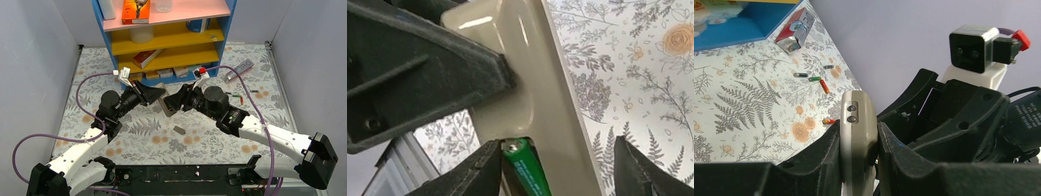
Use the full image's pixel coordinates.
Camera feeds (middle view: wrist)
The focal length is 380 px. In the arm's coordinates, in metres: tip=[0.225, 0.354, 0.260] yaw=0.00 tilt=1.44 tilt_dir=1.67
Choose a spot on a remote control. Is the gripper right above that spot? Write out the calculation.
Remote control: at (551, 87)
Where the gripper would land: (557, 149)
Error right in the picture ≈ 0.011 m
Error up in the picture ≈ 0.016 m
Picture right, in the arm's axes = (cos(yaw), sin(yaw)) = (cos(0.00), sin(0.00)) = (1.000, 0.000)
Picture up, in the arm's axes = (-sin(yaw), cos(yaw)) = (0.000, 1.000)
Move = error right * picture right + error up * picture up = 0.011 * (1.000, 0.000) + 0.016 * (0.000, 1.000) = (0.011, 0.016) m
Target = tip + move = (0.225, 0.354) + (0.011, 0.016) = (0.236, 0.370) m
Distance to move = sqrt(0.011^2 + 0.016^2) = 0.019 m
Lined up (within 0.02 m)? 0.019 < 0.02, so yes
